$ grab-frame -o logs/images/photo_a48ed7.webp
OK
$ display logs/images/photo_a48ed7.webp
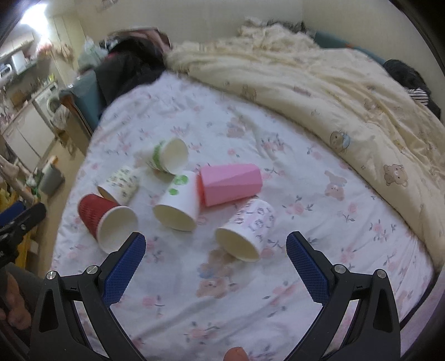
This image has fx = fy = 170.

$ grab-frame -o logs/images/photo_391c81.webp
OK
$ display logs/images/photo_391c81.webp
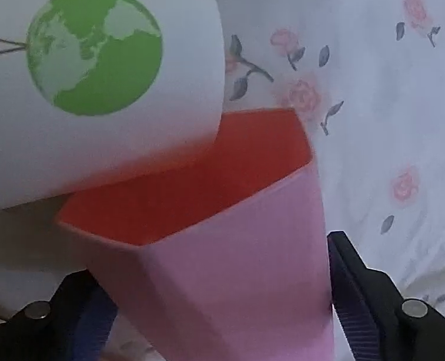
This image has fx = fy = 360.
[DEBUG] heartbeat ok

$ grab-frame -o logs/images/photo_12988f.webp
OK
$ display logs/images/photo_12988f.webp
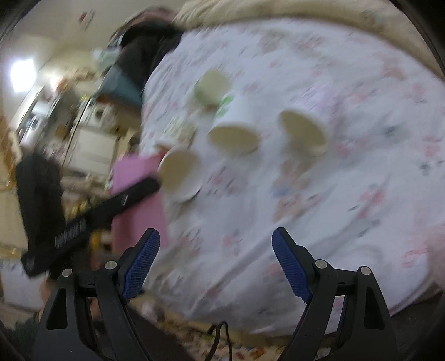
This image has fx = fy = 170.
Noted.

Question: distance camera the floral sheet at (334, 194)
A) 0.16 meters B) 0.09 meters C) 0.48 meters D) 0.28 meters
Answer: A

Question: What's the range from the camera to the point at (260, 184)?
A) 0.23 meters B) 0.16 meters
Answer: A

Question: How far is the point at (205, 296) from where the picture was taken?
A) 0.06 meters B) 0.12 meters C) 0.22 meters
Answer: C

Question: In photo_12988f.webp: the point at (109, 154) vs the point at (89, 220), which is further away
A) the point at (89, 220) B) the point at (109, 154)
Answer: B

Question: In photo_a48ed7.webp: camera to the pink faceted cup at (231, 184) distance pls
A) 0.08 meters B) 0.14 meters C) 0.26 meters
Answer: C

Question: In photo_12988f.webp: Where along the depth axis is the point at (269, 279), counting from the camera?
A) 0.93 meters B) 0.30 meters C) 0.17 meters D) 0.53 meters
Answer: C

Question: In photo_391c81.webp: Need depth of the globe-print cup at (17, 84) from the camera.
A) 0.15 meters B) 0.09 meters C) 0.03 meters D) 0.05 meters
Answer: D

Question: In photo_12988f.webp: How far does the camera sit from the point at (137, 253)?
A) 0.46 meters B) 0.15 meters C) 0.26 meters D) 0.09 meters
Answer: D

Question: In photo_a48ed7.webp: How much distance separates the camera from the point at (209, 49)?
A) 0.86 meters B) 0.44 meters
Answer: A

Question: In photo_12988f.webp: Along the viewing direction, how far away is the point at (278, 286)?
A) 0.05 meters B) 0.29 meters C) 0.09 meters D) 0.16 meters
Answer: D

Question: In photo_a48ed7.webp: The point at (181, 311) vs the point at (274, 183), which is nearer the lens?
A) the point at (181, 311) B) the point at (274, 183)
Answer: A

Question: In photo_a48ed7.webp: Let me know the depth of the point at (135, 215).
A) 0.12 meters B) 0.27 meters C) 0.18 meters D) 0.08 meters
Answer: B

